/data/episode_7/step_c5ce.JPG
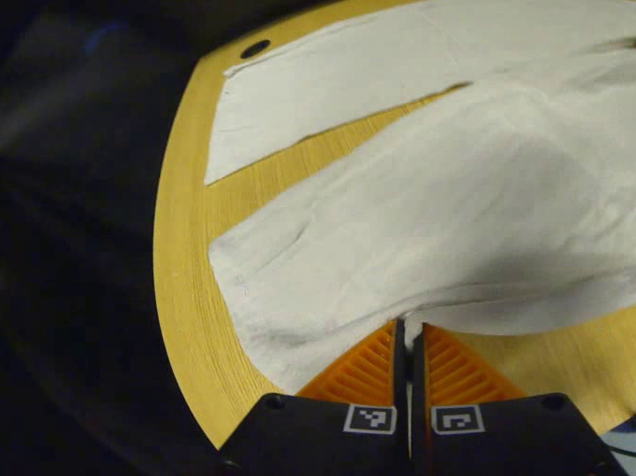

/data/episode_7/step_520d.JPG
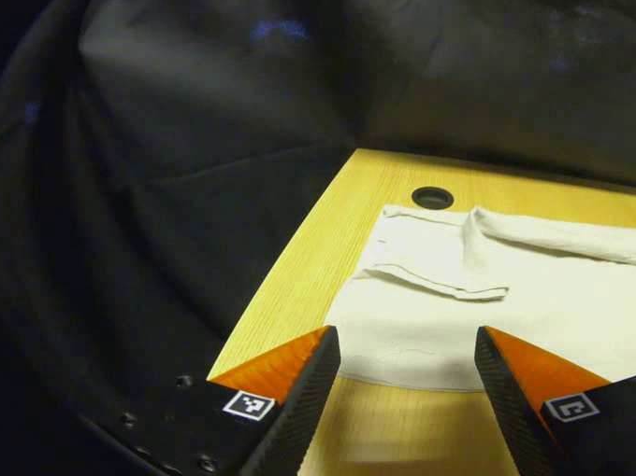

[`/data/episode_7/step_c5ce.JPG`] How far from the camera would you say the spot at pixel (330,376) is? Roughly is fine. 0.10 meters from the camera.
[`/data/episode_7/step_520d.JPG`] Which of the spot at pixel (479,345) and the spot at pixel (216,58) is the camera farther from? The spot at pixel (216,58) sits farther back.
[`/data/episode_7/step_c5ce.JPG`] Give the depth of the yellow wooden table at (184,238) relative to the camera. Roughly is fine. Around 0.25 meters.
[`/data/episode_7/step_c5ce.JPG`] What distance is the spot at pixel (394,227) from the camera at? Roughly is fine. Somewhere near 0.18 meters.
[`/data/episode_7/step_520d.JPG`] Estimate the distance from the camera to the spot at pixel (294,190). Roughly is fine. 0.45 meters from the camera.
